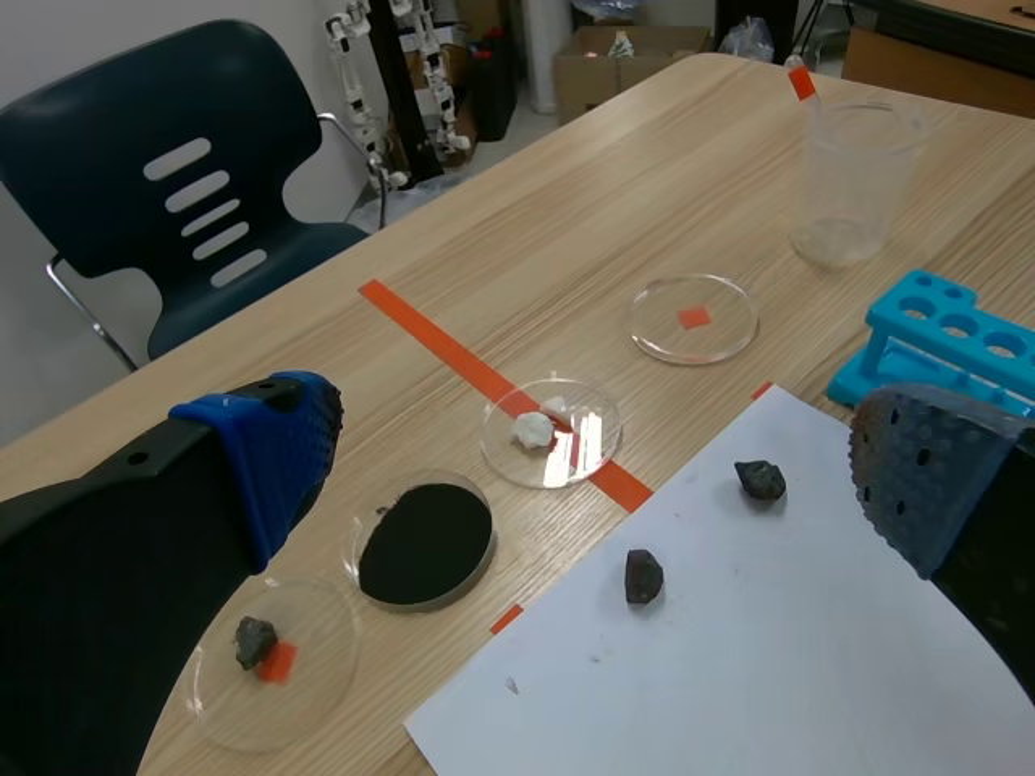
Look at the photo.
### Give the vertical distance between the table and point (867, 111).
Its height is 3.5 in.

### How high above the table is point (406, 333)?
Its height is 0.0 in.

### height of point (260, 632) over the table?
Its height is 0.7 in.

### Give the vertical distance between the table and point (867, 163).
It's 3.5 in up.

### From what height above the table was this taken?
It's 12.8 in up.

